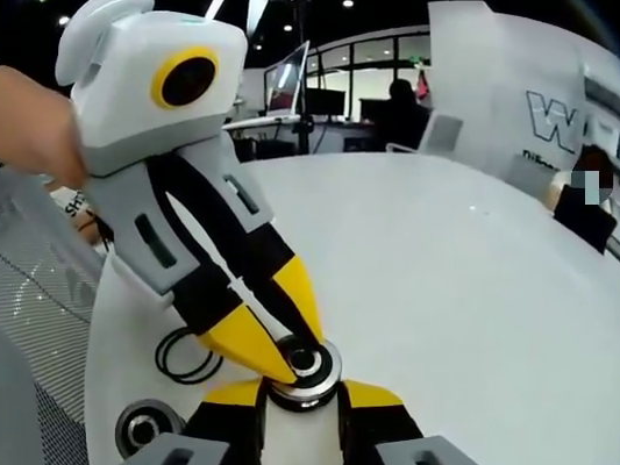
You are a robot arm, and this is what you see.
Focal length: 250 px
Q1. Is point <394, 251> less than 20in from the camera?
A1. yes

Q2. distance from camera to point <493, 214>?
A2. That's 15.5in.

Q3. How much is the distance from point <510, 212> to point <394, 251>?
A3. Estimated: 16.6in.

